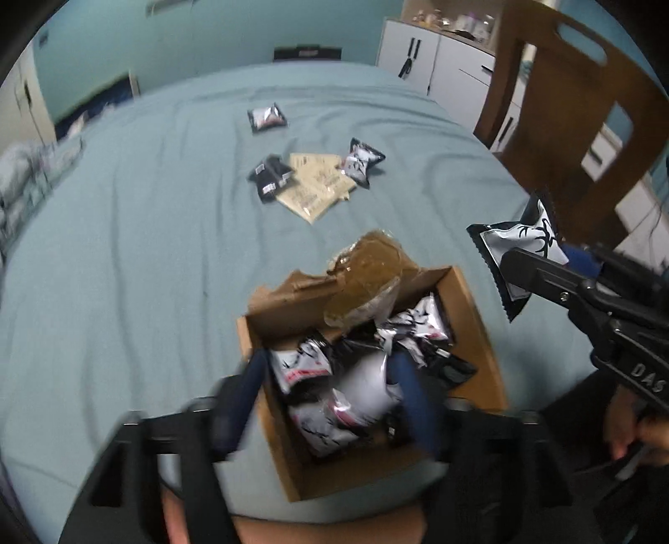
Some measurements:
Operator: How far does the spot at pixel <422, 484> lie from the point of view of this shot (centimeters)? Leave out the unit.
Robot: 17.8
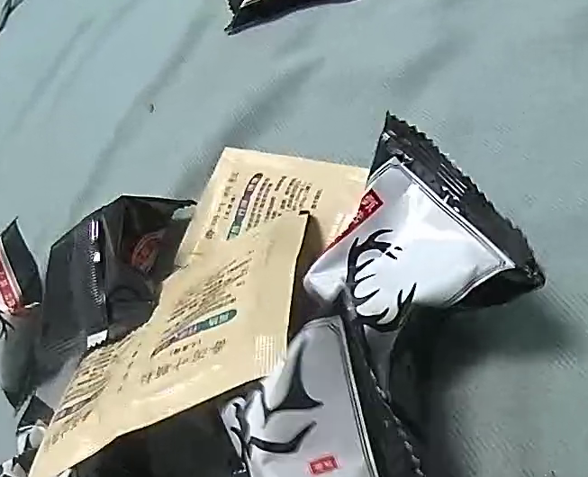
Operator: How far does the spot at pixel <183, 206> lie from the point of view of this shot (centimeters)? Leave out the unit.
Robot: 20.2
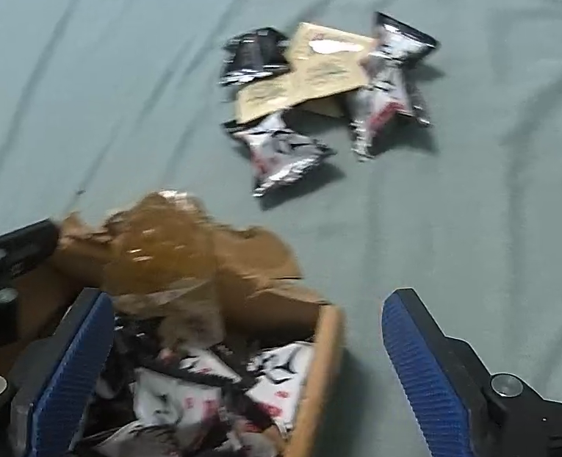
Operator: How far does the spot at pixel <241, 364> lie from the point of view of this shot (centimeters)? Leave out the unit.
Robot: 21.8
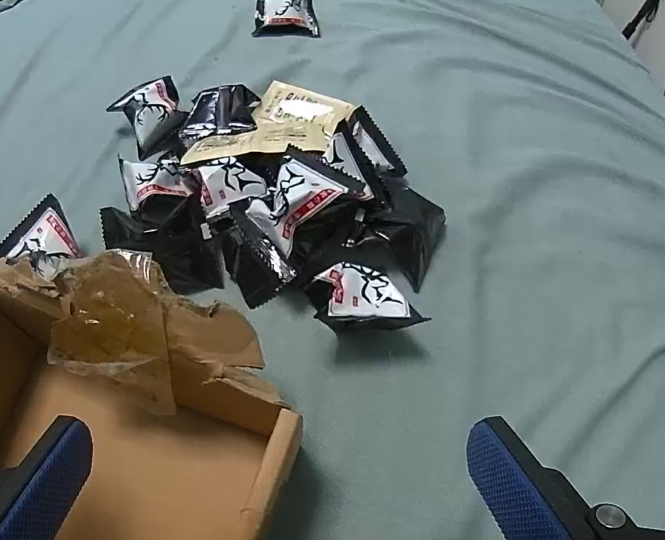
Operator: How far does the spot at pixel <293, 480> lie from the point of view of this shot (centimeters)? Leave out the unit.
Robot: 20.8
